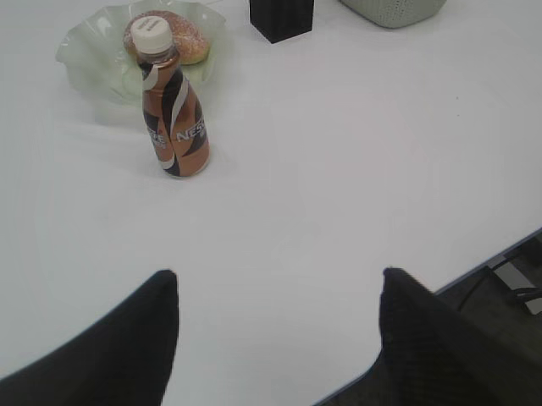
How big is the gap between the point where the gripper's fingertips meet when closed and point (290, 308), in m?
0.253

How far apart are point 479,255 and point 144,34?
1.173 feet

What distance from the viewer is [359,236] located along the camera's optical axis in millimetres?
408

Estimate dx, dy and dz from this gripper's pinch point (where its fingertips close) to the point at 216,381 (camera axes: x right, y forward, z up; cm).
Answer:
(-4.5, 20.5, -11.8)

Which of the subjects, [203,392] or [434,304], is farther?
[203,392]

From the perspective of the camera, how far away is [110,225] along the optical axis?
1.372 ft

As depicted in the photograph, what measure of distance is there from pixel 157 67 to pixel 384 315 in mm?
311

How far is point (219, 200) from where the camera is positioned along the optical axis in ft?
1.430

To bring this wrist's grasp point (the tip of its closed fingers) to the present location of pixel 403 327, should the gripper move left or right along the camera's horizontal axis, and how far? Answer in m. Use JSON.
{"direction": "right", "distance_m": 0.029}

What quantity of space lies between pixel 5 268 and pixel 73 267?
6.3 centimetres

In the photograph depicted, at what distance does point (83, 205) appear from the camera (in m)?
0.435

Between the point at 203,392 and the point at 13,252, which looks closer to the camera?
the point at 203,392

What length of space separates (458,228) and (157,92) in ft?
1.037

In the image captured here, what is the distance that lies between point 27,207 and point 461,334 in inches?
17.93

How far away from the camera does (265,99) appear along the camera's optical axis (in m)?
0.538

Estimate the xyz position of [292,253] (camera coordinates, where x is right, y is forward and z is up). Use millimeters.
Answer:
(20, 396, -61)

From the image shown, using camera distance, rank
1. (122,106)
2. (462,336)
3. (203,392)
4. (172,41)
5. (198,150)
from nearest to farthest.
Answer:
(462,336) → (203,392) → (172,41) → (198,150) → (122,106)

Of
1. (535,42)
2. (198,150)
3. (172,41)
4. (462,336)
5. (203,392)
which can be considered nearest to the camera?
(462,336)

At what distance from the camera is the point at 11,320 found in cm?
36.0

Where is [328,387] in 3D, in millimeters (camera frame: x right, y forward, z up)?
(44, 324, -154)

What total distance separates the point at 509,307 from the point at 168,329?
141.9 centimetres

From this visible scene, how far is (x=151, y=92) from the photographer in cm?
37.9

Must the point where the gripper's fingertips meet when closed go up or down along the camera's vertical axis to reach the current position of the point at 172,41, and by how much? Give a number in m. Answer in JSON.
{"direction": "up", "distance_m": 0.158}

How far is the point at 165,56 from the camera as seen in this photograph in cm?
35.8

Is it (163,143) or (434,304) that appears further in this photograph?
(163,143)

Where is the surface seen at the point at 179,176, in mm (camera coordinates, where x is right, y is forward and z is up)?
(-100, 452, 14)

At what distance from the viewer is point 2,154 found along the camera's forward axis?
48.3cm
